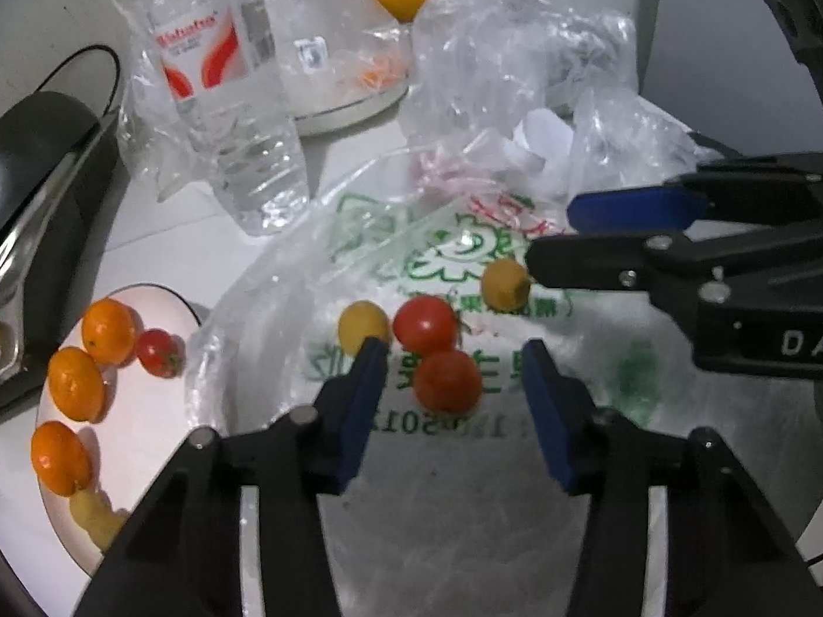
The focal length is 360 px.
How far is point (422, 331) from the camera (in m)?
0.149
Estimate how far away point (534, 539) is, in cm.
10.5
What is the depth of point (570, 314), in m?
0.174
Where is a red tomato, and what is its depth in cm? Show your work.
Pixel: (425, 325)
Endpoints: (392, 325), (459, 325)
Size in the image = 459 − 392 = 67 px
Actual size ≈ 2.9 cm
Depth = focal length × actual size / size in the image = 360 × 2.9 / 67 = 15.6 cm
